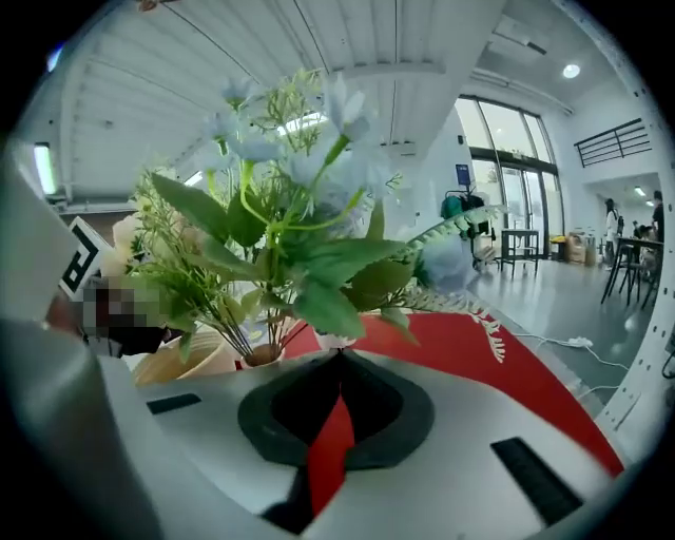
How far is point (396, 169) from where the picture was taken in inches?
111.76

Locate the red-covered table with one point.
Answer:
(464, 348)

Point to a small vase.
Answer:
(261, 355)
